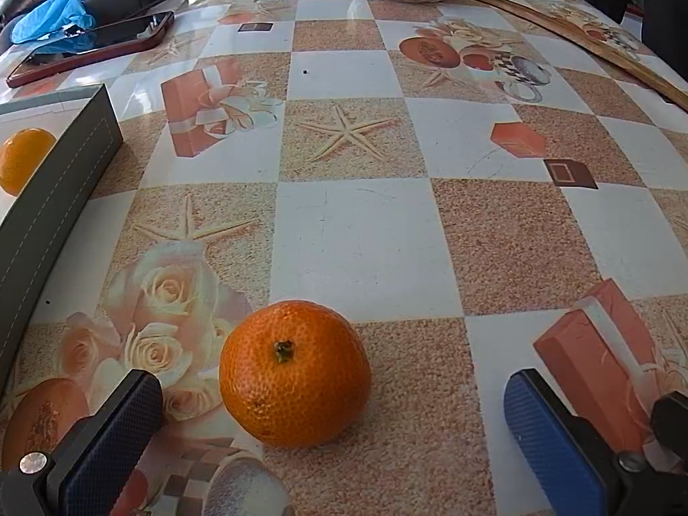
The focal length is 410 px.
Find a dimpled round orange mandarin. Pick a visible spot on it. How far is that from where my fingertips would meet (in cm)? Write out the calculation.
Where the fingertips would meet: at (332, 365), depth ≈ 13.1 cm
Dimpled round orange mandarin: at (296, 376), depth ≈ 8.7 cm
Ahead = object depth - fingertip depth = 8.7 - 13.1 = -4.4 cm
Right of the fingertips ≈ -0.8 cm
Down from the fingertips ≈ -0.9 cm
Straight-line distance = √(ahead² + right² + down²) = √((-4.4)² + (-0.8)² + (-0.9)²) = 4.6 cm
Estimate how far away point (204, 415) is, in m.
0.108
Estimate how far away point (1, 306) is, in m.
0.108
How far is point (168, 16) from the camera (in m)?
0.296
